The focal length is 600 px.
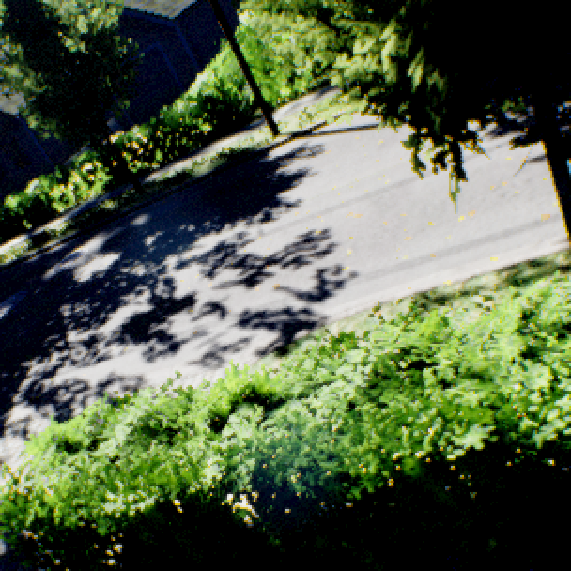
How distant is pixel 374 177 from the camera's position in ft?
38.3

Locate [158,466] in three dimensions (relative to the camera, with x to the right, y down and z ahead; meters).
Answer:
(-0.97, 1.37, 4.35)

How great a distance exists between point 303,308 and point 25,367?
21.3ft

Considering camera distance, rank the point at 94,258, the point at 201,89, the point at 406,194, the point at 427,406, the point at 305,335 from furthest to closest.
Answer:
1. the point at 201,89
2. the point at 94,258
3. the point at 406,194
4. the point at 305,335
5. the point at 427,406

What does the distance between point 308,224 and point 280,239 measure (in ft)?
1.89

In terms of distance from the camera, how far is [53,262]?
1759cm

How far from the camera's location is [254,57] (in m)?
18.6

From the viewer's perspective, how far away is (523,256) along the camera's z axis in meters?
7.47

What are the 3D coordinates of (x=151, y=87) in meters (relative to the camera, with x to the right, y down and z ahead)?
(-6.70, -9.57, 29.77)

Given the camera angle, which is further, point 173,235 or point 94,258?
point 94,258

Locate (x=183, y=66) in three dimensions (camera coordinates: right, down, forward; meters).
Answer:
(-4.98, -10.22, 29.03)

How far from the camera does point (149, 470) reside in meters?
4.35

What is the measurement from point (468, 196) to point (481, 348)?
5763 mm

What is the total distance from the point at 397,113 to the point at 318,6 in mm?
1374

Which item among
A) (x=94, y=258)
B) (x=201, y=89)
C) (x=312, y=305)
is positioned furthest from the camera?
(x=201, y=89)

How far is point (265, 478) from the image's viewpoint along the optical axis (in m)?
4.16

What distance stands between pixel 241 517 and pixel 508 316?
7.66 feet

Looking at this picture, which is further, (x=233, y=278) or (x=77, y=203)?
(x=77, y=203)

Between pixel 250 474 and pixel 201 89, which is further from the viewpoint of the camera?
pixel 201 89

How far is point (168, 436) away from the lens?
15.8 feet

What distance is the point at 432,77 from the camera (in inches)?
189

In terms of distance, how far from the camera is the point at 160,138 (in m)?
20.4

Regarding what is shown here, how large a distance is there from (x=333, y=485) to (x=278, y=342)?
438 cm
